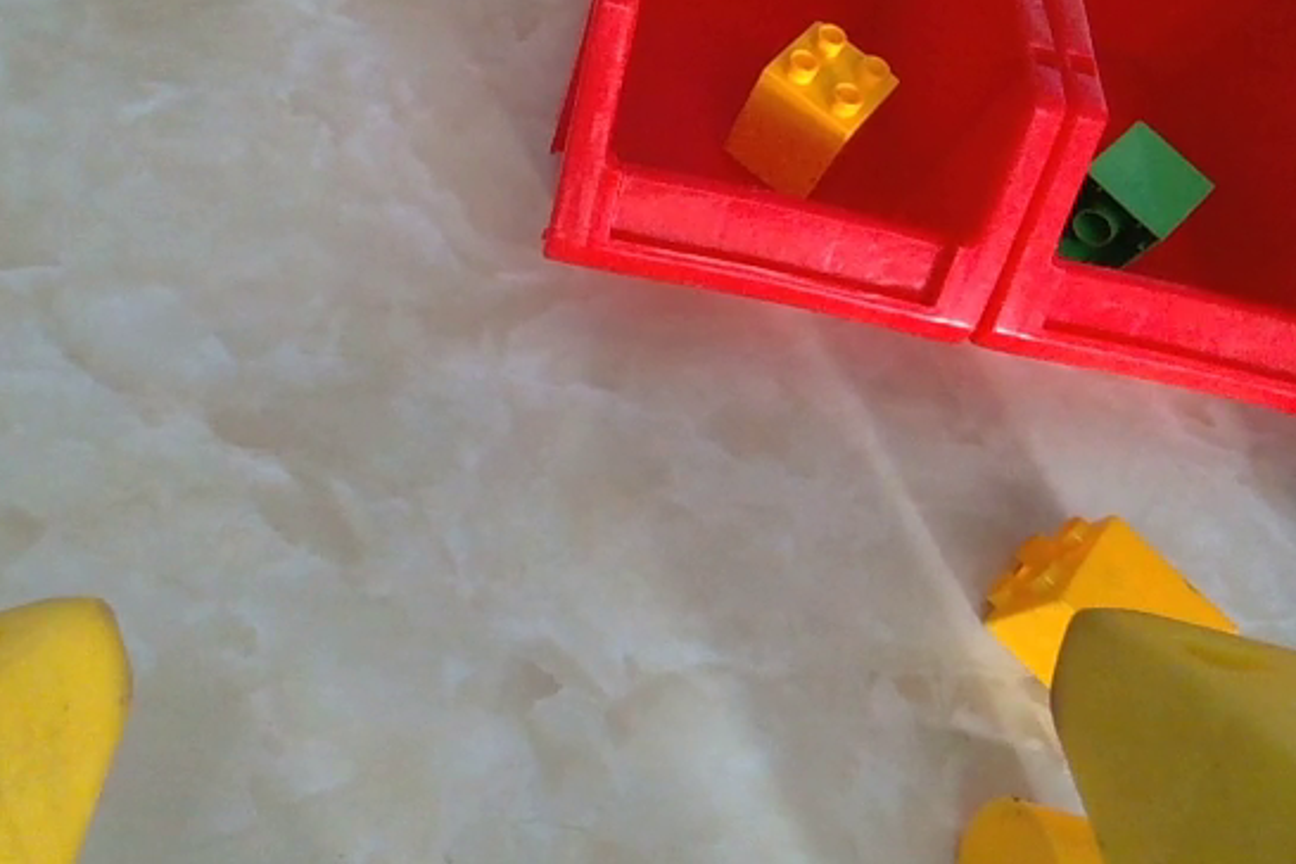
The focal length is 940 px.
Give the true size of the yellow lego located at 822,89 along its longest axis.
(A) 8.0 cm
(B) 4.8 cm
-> B
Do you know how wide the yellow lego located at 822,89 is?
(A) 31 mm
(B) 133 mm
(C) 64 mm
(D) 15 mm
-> A
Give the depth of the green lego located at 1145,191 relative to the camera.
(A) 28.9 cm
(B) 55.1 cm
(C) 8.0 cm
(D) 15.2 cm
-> A
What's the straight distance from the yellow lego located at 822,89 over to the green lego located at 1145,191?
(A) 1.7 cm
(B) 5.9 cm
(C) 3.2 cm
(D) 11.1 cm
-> D
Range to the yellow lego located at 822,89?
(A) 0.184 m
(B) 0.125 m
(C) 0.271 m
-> C
